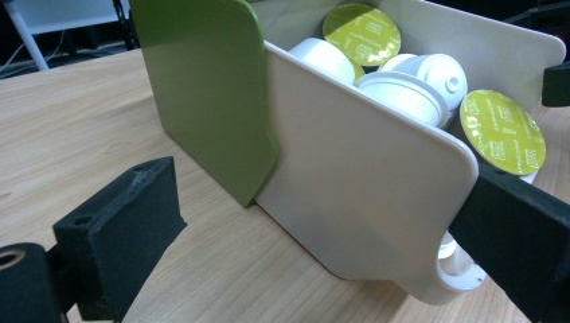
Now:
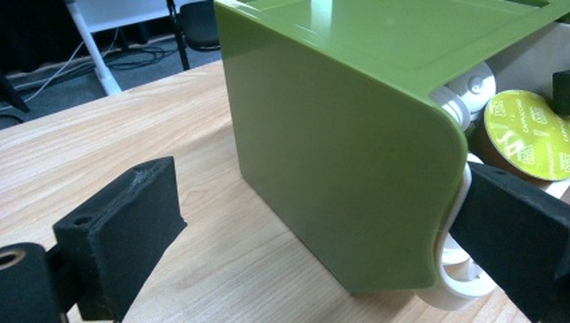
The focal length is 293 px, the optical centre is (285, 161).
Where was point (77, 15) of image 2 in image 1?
[15, 15]
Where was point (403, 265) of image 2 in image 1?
[260, 150]
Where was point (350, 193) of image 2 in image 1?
[222, 101]
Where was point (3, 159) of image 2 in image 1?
out of view
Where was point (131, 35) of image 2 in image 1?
[79, 41]
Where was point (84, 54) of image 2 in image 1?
[25, 58]
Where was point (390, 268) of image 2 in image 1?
[255, 159]
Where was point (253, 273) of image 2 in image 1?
hidden
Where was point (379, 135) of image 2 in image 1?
[223, 39]
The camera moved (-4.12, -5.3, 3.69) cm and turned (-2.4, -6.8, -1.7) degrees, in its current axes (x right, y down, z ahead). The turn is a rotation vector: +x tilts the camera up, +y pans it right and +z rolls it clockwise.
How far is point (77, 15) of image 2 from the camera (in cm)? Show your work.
Match in image 1: (15, 15)
Lens distortion: small
With the camera's turn undone = (15, 15) rotated by (2.4, 6.8, 1.7) degrees = (73, 7)
Shift in y = 7 − 15 = -8 px, too small to triangulate
Estimated depth ≈ 130.8 cm
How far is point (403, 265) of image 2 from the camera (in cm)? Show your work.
Match in image 1: (260, 150)
Lens distortion: small
With the camera's turn undone = (260, 150) rotated by (2.4, 6.8, 1.7) degrees = (295, 138)
Shift in y = 138 − 265 = -127 px
Pixels from centre = 138 − 161 = -23 px
Depth = (focal length × move down − pixels from centre × move ahead) ÷ shift = (293 × (-5.3) − (-23) × 3.69) ÷ (-127) = (-1552.9 − (-84.87)) ÷ (-127) = -1468.03 ÷ (-127) = 11.6 cm
